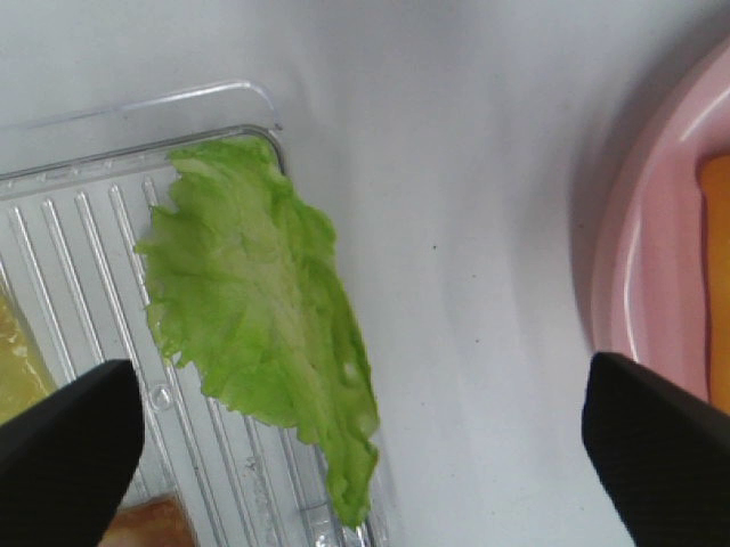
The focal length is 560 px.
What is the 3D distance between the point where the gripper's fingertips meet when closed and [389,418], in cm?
9.8

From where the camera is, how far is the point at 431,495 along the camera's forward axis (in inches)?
8.64

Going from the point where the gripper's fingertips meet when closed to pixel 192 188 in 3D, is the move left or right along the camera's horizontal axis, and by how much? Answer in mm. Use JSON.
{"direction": "left", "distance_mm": 48}

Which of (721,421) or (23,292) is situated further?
(23,292)

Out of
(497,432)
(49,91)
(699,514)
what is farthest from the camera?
(497,432)

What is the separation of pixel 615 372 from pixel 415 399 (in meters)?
0.112

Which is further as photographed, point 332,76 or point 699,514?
point 332,76

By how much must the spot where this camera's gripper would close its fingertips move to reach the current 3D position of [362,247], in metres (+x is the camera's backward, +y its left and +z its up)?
(-0.079, 0.000, 0.032)

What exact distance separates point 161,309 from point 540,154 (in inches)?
5.55

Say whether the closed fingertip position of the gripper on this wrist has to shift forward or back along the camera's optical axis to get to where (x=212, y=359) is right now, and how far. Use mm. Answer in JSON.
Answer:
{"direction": "forward", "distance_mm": 69}

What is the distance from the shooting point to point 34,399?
19.1 centimetres

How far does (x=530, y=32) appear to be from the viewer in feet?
0.628

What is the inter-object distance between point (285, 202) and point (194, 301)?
0.057m

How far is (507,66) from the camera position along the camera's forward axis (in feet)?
0.632

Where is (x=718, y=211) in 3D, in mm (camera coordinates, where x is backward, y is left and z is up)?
(-192, -120, 13)

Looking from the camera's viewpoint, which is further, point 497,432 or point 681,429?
point 497,432

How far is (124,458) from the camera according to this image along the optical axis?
112mm

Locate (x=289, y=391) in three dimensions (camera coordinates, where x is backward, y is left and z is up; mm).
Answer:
(-191, 25, -49)

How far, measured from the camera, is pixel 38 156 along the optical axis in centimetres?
18.5

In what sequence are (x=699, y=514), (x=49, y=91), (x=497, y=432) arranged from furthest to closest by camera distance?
(x=497, y=432)
(x=49, y=91)
(x=699, y=514)

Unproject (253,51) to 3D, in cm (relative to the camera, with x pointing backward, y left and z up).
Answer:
(-18.5, 3.6, 6.5)

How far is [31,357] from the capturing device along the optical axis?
0.191 meters

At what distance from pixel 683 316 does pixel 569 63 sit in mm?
101

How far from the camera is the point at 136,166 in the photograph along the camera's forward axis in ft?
0.615

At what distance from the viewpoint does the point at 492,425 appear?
0.709ft

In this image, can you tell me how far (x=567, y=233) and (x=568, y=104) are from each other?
0.149ft

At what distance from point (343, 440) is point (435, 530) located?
3.91 inches
